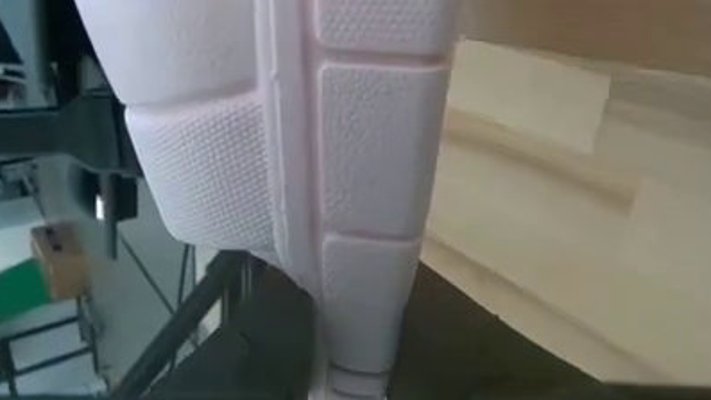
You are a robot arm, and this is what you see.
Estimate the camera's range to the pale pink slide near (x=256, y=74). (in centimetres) 8
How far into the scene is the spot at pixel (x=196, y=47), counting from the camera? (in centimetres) 8
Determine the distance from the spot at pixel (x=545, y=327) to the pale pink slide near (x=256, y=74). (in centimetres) 33
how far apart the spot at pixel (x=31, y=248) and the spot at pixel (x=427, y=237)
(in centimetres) 595
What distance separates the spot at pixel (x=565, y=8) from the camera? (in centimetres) 31
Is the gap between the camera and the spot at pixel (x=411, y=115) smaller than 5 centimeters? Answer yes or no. No
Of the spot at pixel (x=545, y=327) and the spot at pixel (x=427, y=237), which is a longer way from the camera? spot at pixel (x=427, y=237)
